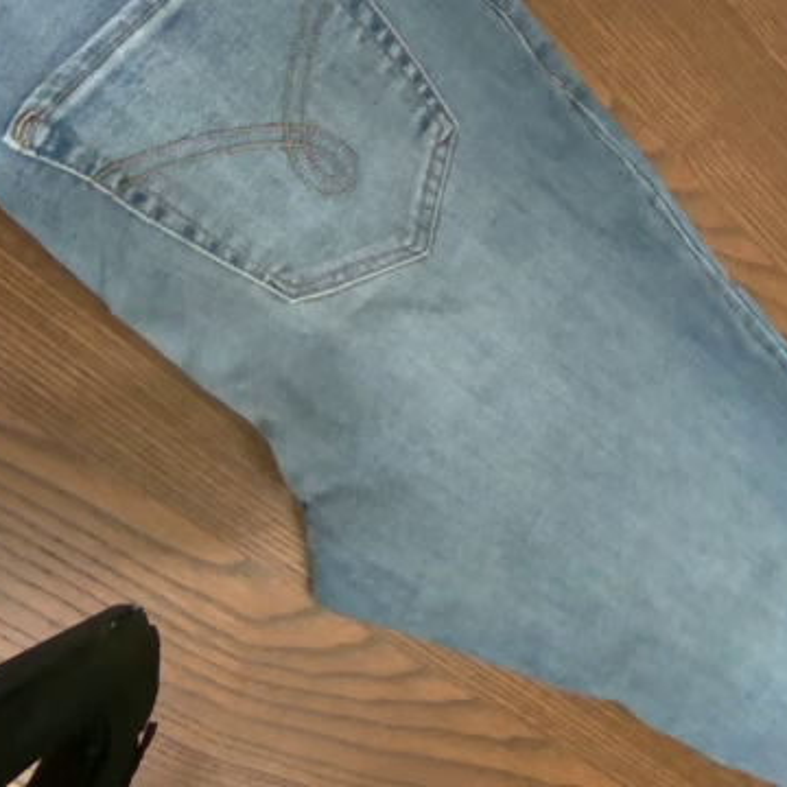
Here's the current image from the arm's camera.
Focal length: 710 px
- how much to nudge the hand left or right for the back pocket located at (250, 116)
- 10.6 cm to the left
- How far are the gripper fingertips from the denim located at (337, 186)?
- 26.2 cm
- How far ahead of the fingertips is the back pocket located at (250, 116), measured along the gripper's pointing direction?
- 25.0 cm
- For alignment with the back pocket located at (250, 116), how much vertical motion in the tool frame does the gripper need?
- 4.7 cm up
